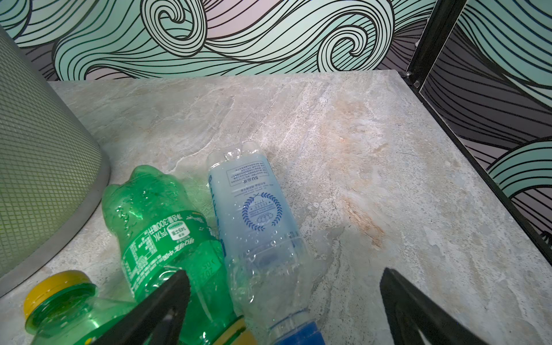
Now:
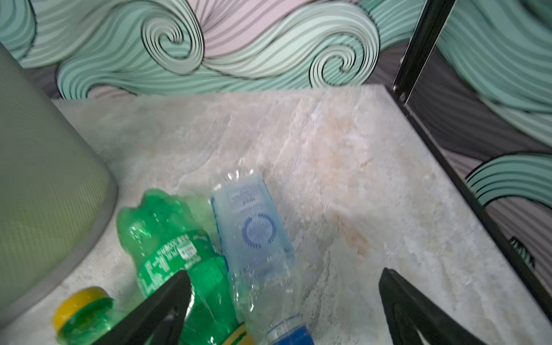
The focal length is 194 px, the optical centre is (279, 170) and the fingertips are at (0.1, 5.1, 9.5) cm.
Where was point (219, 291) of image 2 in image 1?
[215, 280]
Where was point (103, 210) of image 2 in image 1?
[92, 191]
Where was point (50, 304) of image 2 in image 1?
[27, 289]
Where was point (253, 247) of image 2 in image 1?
[255, 230]
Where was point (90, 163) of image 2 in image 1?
[82, 142]
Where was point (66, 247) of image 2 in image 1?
[49, 229]
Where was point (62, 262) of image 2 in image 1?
[44, 244]
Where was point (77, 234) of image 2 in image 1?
[61, 214]
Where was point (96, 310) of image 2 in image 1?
[73, 296]
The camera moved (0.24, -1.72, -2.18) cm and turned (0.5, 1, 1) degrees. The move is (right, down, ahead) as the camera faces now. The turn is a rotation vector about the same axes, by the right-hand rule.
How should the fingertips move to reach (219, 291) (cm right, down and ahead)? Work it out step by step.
In image 1: (215, 280)
Lens distortion: small
With the camera's turn undone = (215, 280) rotated by (-0.5, -1, -1) degrees = (213, 284)
Disparity in y = 284 − 291 = -7 px, too small to triangulate
Depth by eye ≈ 14.6 cm
Right of the camera ≈ -4.6 cm
Down from the camera ≈ 8.5 cm
Offset = (right, down, depth) − fingertips = (-4.6, 8.5, 14.6) − (0.1, 5.1, 9.5) = (-4.7, 3.4, 5.1) cm
Is that point where the fingertips would close? no
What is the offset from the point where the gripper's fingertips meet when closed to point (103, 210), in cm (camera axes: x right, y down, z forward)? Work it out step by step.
In image 1: (92, 191)
Lens distortion: small
With the camera's turn undone = (92, 191) rotated by (-0.5, -1, -1) degrees = (86, 196)
Disparity in x = 86 − 103 = -17 px
Pixels from centre = 86 − 279 = -193 px
Depth = (focal length × move right − pixels from centre × move ahead) ÷ disparity = (194 × 0.24 − (-193) × (-2.18)) ÷ (-17) = (46.56 − 420.74) ÷ (-17) = -374.18 ÷ (-17) = 22.0 cm
Right of the camera ≈ -20.2 cm
Down from the camera ≈ 4.2 cm
Offset = (right, down, depth) − fingertips = (-20.2, 4.2, 22.0) − (0.1, 5.1, 9.5) = (-20.3, -0.9, 12.5) cm
Is that point where the fingertips would close? no
